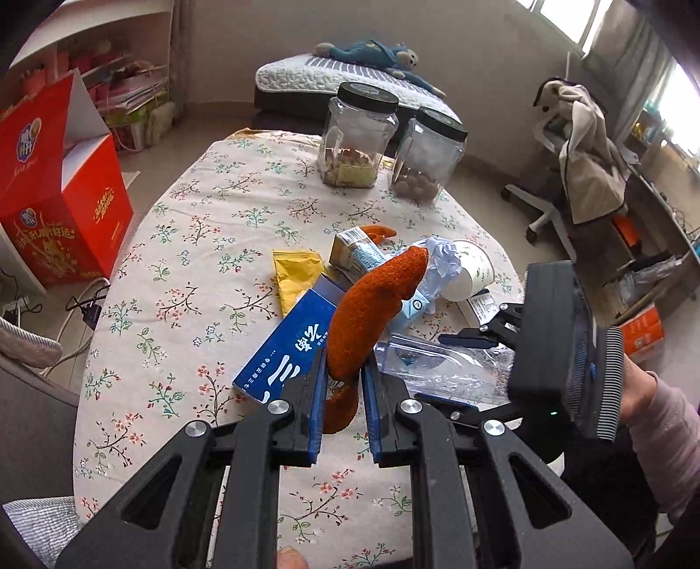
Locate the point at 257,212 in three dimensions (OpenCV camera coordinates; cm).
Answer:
(-12.1, -10.6, 34.8)

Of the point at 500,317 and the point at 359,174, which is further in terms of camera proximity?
the point at 359,174

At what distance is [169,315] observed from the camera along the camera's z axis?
238 millimetres

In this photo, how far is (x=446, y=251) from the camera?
0.905ft

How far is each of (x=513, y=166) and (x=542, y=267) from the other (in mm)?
1616

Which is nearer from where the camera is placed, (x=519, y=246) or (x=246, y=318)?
(x=246, y=318)

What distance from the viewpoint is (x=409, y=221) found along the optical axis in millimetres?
411

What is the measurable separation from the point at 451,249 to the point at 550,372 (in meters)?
0.21

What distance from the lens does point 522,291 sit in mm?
398

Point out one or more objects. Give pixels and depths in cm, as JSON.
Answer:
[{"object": "orange peel", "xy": [372, 316], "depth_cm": 9.8}, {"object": "round counter", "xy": [184, 272], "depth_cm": 27.0}]

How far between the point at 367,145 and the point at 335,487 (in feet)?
1.41

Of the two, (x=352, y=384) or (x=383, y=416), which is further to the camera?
(x=352, y=384)

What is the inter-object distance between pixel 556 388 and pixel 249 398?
0.23 meters

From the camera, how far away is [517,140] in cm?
110.7

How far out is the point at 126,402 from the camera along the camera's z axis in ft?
0.58

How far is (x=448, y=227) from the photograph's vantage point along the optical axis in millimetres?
434

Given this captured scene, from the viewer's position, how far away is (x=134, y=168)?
2.367ft

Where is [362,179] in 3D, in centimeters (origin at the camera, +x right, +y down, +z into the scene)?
(2.9, -18.2, 41.9)
